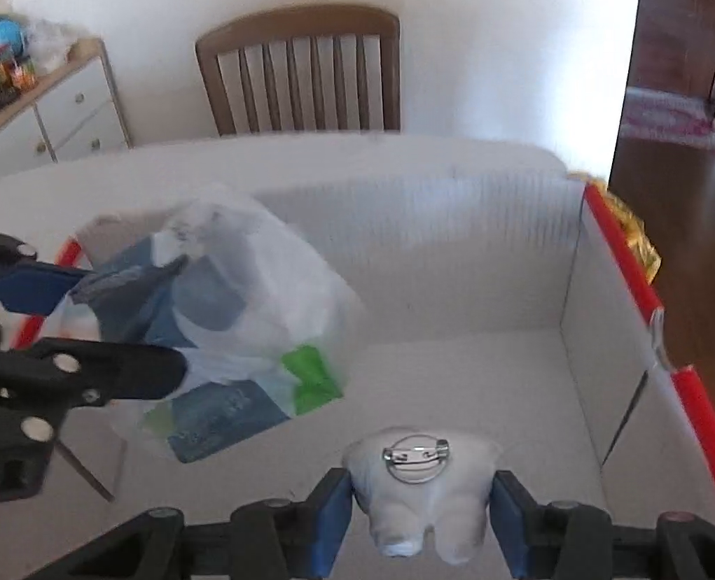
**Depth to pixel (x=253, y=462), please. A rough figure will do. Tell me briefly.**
264 millimetres.

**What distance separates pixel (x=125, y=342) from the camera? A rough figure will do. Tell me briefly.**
About 149 millimetres.

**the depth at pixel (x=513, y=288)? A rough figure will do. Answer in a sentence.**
The camera is 287 millimetres from pixel (x=513, y=288).

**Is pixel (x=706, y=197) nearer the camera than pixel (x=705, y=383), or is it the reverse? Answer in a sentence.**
It looks like pixel (x=705, y=383) is nearer.

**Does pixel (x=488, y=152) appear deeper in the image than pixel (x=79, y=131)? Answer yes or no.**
no

